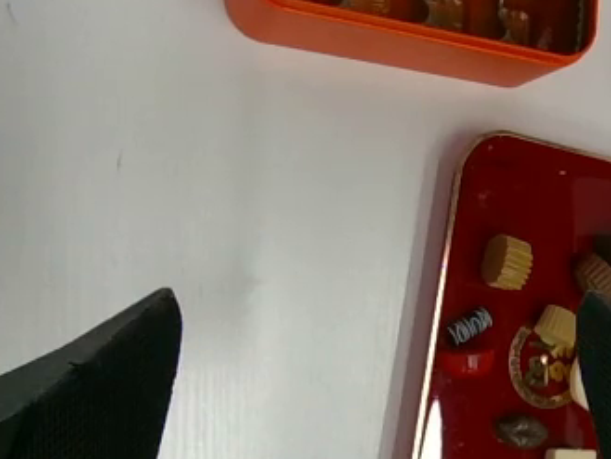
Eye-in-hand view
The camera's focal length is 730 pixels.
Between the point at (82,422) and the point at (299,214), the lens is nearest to the point at (82,422).
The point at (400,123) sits three hundred ninety-two millimetres from the camera.
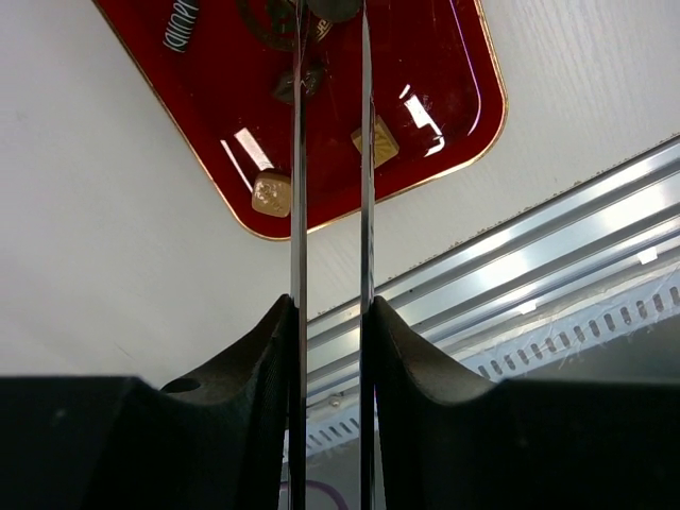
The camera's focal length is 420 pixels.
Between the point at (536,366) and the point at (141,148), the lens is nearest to the point at (141,148).
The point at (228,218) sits two hundred seventy-nine millimetres from the camera.
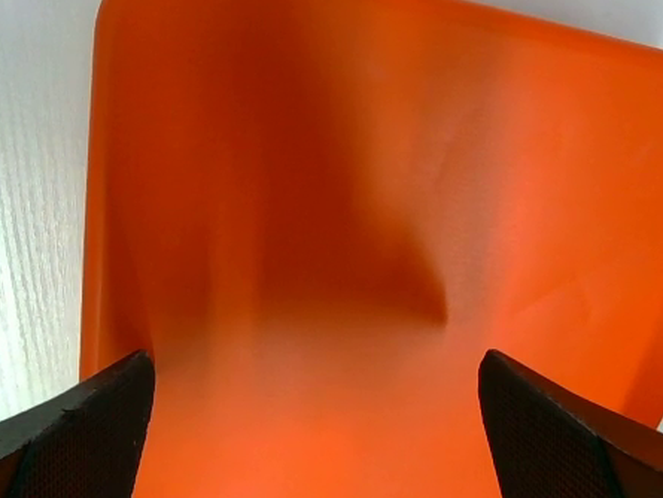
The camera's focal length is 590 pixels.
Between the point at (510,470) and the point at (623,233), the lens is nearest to the point at (510,470).
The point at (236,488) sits one hundred seventy millimetres from the camera.
